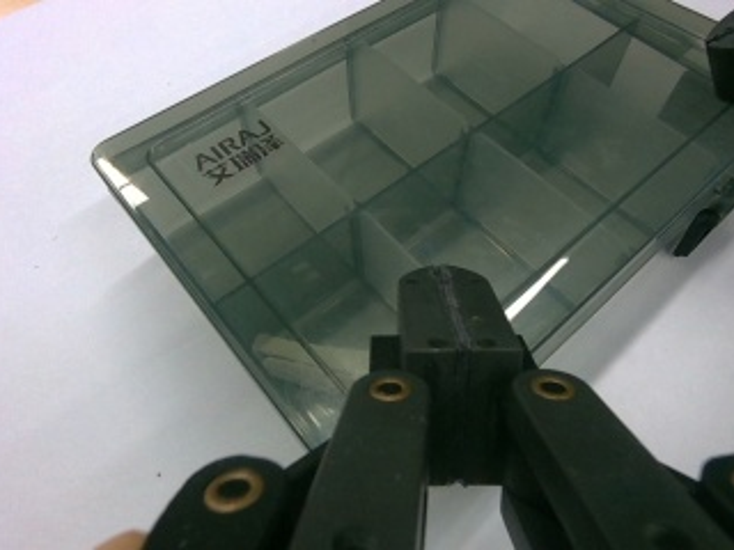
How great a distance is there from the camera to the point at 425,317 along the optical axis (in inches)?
3.50

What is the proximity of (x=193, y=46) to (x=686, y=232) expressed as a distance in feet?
0.800

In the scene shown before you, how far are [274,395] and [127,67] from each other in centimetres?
21.6

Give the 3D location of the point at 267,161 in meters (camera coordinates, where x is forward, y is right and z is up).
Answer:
(0.164, -0.032, 0.037)

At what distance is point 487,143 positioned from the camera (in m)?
0.157

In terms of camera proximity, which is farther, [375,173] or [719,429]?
[375,173]

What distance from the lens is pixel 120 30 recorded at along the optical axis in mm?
268

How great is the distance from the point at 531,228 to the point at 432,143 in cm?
4.9

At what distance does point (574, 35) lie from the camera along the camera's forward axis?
0.622 ft

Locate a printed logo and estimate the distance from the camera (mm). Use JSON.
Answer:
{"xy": [237, 152], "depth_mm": 167}

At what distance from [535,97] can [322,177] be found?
83 millimetres

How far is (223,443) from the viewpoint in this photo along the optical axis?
0.161 m

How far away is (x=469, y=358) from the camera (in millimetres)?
78

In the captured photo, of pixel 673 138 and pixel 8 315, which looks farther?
pixel 8 315

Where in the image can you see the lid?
(430,147)

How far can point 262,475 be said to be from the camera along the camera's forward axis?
5.9 centimetres

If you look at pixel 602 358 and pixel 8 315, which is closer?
pixel 602 358

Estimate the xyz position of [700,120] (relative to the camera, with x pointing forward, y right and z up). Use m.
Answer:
(0.157, 0.110, 0.051)

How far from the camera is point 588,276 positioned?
132mm
